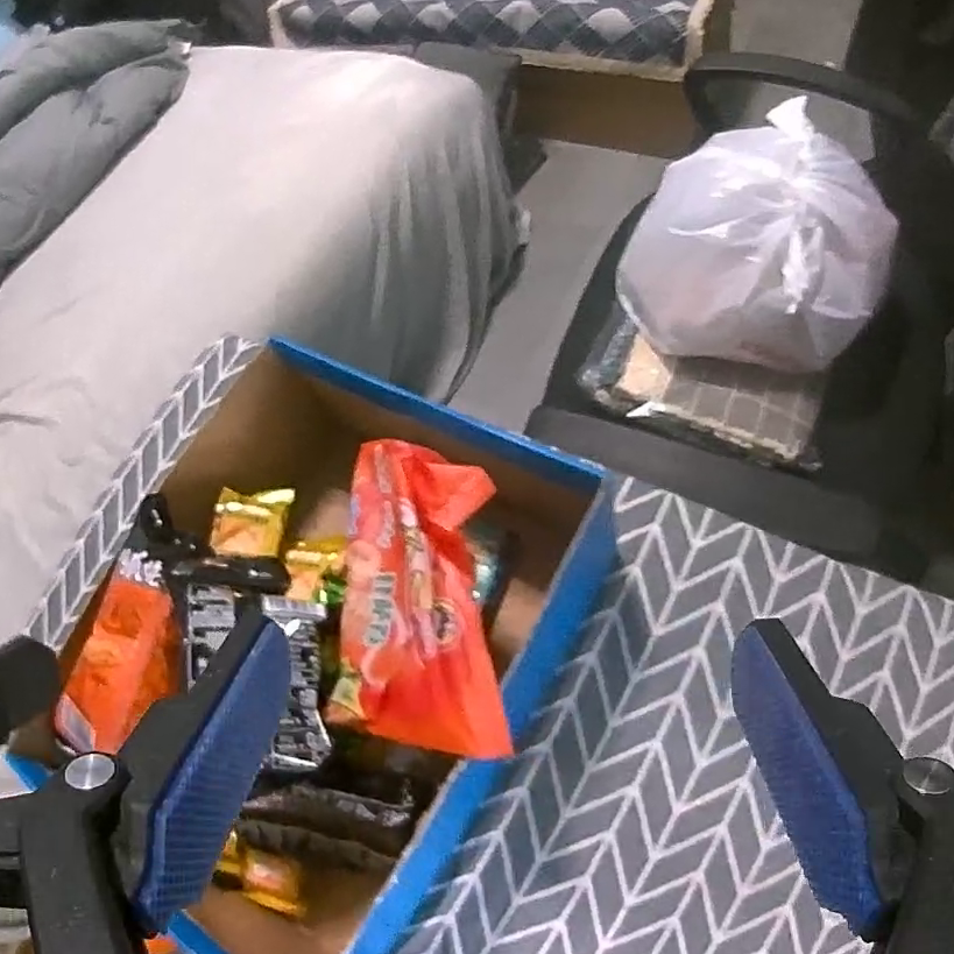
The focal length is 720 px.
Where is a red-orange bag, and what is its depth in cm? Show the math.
Location: (419, 613)
Opposite edges: (419, 748), (445, 460)
Size in the image = √((445 − 419)² + (748 − 460)²) = 289 px
Actual size ≈ 12.4 cm
Distance from the camera = focal length × actual size ÷ size in the image = 720 × 12.4 ÷ 289 = 30.9 cm
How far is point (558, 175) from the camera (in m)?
1.576
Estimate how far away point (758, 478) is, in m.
0.486
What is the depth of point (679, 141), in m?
1.487
